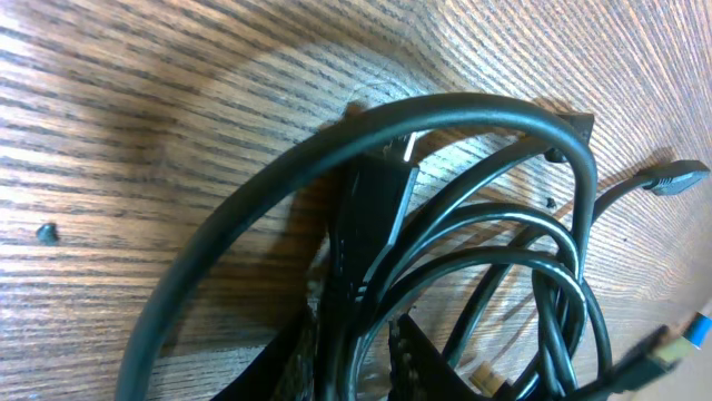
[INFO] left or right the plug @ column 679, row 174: right
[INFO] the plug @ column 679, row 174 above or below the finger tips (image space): above
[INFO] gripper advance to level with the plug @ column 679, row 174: 3.8 in
